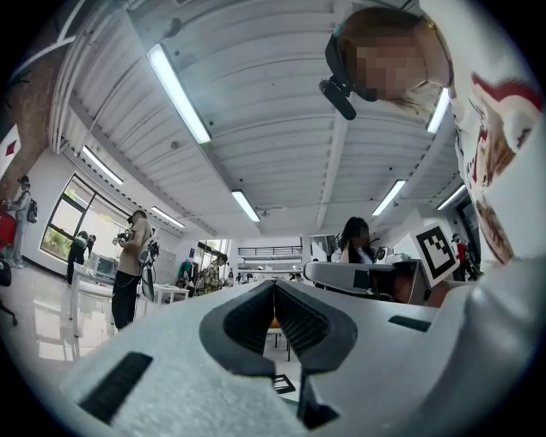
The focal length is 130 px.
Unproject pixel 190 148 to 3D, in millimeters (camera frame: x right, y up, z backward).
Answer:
(-1363, 1159, -1778)

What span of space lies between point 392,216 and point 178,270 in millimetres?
8169

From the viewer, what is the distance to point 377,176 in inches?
87.86

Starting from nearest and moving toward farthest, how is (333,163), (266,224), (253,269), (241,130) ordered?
1. (241,130)
2. (333,163)
3. (253,269)
4. (266,224)

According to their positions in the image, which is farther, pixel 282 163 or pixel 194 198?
pixel 194 198

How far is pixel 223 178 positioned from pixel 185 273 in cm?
463.7

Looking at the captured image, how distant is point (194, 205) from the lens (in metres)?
3.26

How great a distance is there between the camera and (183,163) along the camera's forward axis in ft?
6.63

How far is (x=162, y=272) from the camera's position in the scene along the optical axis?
3.62 metres

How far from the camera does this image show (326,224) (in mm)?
4164

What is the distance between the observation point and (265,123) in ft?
4.93

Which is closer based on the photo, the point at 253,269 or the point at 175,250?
the point at 253,269

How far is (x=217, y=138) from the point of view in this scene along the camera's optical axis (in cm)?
167.8

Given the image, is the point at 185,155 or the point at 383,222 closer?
the point at 185,155

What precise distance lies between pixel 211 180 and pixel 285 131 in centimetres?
172.1

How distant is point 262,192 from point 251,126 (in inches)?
56.63

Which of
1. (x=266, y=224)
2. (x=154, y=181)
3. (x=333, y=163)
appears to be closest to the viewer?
(x=333, y=163)

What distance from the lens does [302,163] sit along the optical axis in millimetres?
2128

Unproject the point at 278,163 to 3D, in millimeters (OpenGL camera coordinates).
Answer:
(89, 945, -2138)

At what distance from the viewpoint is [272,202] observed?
3156 mm

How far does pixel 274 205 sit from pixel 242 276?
91.28 inches

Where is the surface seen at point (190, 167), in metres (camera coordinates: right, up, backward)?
(-1.571, 0.975, -2.135)

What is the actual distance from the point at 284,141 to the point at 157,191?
3.16 m
